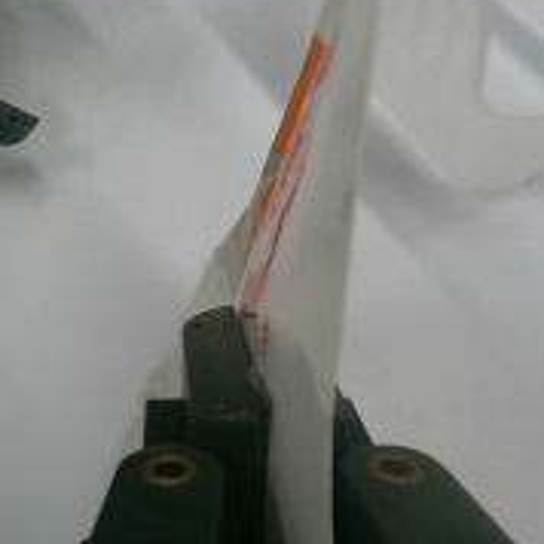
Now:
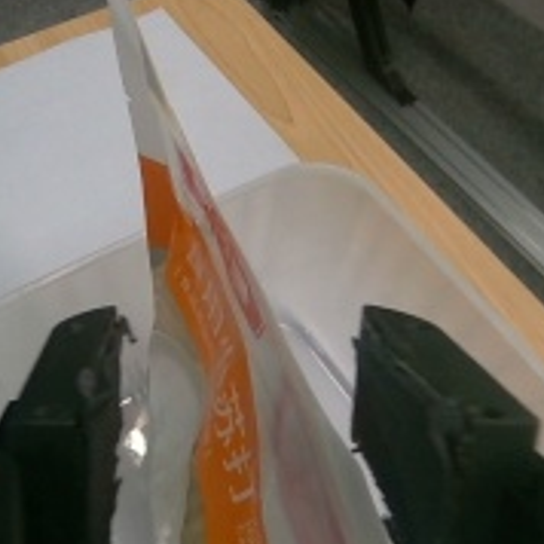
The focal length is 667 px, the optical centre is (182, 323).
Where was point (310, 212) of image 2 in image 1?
out of view
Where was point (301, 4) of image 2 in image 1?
out of view
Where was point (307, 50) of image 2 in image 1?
out of view
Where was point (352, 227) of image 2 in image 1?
out of view
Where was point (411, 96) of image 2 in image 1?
out of view
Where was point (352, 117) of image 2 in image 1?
out of view
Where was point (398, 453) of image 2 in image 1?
on the gripper
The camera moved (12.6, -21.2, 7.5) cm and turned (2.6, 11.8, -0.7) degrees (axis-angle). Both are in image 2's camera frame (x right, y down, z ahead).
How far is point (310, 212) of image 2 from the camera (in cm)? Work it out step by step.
Same point in image 1: out of view, so can't triangulate
Depth ≈ 25.1 cm
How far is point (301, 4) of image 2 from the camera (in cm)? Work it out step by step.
Same point in image 1: out of view, so can't triangulate
Depth ≈ 140.8 cm
